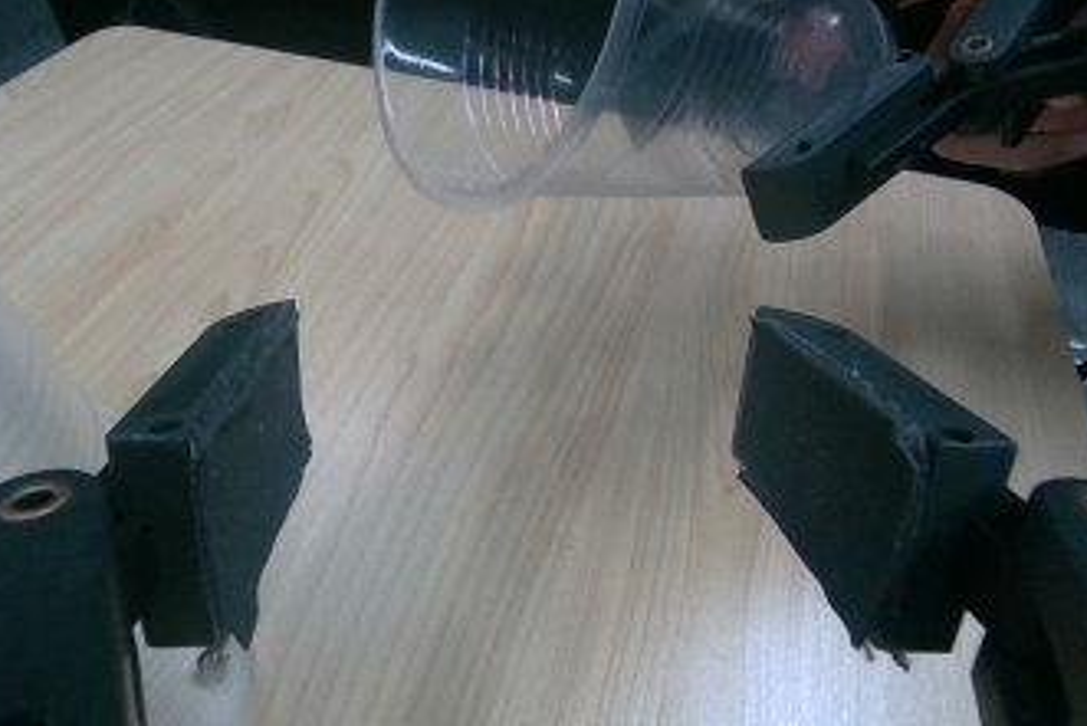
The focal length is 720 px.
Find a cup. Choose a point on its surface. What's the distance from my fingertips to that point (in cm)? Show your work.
Where the fingertips would meet: pixel (517, 380), depth ≈ 11.4 cm
Cup: pixel (517, 44), depth ≈ 14.8 cm
Forward = object depth - fingertip depth = 14.8 - 11.4 = 3.4 cm
Right of the fingertips ≈ 0.3 cm
Down from the fingertips ≈ -6.8 cm
Total distance = sqrt(forward^2 + right^2 + down^2) = sqrt(3.4^2 + 0.3^2 + (-6.8)^2) = 7.6 cm
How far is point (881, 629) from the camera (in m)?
0.07
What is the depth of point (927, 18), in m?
0.19
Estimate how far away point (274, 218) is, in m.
0.36
